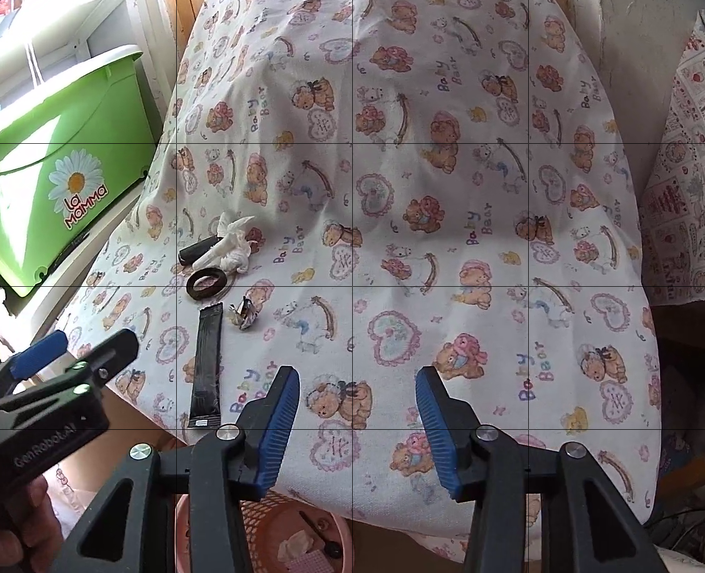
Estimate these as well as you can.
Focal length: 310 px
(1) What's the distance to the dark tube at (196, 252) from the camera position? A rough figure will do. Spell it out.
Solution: two hundred seventy-three millimetres
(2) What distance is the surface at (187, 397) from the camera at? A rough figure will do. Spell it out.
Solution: one hundred seventy-four millimetres
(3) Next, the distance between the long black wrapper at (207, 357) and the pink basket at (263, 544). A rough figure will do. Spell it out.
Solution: four hundred sixty-eight millimetres
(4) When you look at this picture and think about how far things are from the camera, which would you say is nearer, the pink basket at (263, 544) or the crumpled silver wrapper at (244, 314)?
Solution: the crumpled silver wrapper
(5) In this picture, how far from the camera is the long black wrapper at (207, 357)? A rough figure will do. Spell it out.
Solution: one hundred ninety-one millimetres
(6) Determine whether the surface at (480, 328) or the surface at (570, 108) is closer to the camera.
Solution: the surface at (480, 328)
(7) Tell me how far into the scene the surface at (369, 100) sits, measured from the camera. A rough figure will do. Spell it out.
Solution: two hundred five millimetres
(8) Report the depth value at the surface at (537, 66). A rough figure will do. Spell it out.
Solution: two hundred three millimetres
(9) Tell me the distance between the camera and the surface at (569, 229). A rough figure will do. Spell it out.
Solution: two hundred twenty-two millimetres
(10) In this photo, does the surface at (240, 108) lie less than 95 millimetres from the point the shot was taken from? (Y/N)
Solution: N
